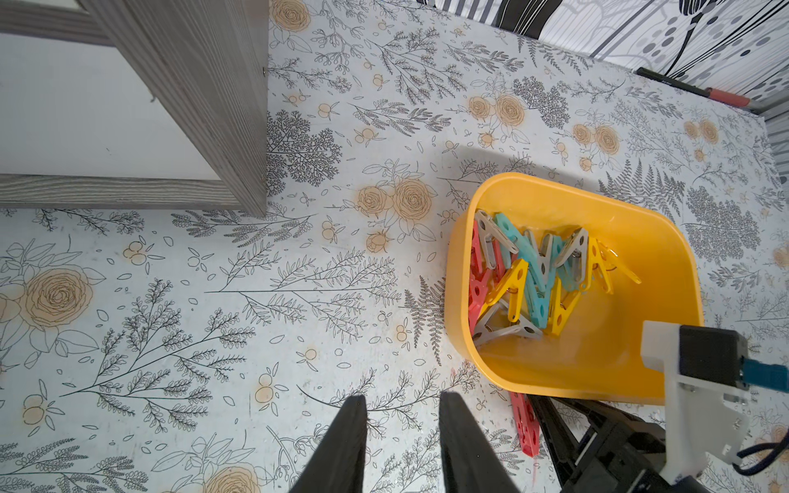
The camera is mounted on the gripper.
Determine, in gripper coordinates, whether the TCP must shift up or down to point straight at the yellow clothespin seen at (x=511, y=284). down
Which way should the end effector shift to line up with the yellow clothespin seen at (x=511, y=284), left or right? right
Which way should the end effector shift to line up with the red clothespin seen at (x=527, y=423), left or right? right
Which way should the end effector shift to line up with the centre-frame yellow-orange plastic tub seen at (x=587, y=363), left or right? right
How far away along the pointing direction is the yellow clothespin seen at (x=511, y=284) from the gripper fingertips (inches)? around 6.0 inches
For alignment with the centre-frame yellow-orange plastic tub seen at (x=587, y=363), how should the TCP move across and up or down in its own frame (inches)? 7.7 inches to the right; 5.6 inches down
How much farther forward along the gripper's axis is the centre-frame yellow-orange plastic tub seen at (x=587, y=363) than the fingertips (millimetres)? around 140 millimetres
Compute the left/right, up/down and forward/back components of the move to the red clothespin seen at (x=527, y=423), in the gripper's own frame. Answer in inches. 4.6 inches to the right; 6.1 inches down; 3.6 inches forward
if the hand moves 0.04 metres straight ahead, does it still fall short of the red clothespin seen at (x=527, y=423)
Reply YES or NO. YES
